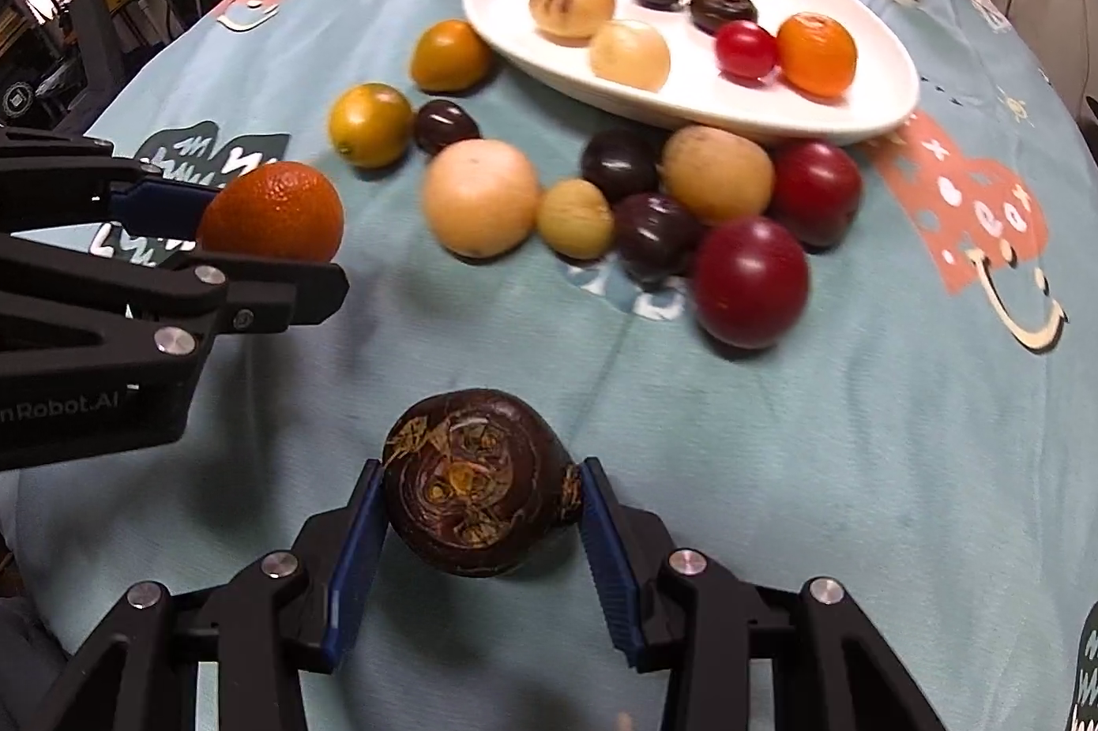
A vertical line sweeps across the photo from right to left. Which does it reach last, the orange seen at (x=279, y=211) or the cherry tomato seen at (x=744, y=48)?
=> The orange
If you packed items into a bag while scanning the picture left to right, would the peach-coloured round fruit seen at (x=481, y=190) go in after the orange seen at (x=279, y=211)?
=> Yes
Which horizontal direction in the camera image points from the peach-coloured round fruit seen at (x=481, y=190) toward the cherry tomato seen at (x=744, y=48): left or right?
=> Right
